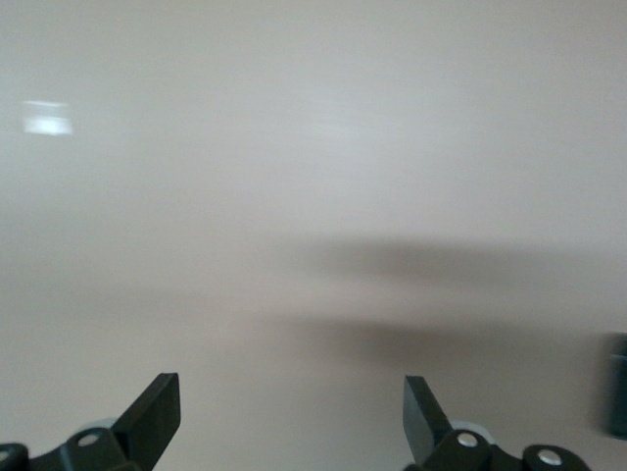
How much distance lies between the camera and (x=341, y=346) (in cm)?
34.9

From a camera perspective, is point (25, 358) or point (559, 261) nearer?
point (559, 261)

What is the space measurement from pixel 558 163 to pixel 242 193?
0.855 feet

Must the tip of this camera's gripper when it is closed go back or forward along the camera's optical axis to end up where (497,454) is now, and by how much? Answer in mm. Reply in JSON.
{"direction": "back", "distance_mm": 63}

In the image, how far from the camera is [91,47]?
0.345m

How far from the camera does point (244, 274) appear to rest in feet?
1.161

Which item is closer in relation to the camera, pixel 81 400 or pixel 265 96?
pixel 265 96

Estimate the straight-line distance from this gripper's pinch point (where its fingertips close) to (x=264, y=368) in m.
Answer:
0.214

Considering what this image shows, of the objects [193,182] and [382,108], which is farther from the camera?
[193,182]

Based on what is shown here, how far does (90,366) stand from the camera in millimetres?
399

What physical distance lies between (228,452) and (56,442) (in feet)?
0.666

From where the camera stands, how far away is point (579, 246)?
0.982ft

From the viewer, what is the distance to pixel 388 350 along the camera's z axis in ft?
1.122

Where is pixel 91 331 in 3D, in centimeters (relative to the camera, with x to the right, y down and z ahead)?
(-23.4, 9.5, 39.2)

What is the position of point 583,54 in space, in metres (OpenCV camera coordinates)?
(0.198, -0.138, 0.280)

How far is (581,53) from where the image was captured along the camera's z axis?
0.280 metres

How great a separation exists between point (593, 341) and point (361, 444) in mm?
221

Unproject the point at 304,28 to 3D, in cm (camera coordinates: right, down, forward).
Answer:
(-1.0, -17.4, 31.2)

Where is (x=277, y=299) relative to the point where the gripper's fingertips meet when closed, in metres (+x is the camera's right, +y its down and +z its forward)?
(-0.026, -0.007, 0.188)

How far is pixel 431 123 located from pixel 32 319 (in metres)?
0.446

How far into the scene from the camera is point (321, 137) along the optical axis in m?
0.323

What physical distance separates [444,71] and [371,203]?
4.68 inches

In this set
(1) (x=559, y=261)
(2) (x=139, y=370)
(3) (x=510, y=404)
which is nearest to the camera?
(1) (x=559, y=261)

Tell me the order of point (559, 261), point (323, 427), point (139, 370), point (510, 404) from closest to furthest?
point (559, 261) → point (510, 404) → point (323, 427) → point (139, 370)

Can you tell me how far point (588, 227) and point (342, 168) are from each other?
20.0 centimetres

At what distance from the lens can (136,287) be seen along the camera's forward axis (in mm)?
375

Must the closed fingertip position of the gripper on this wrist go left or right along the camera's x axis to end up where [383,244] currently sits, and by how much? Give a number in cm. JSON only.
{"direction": "right", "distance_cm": 6.8}
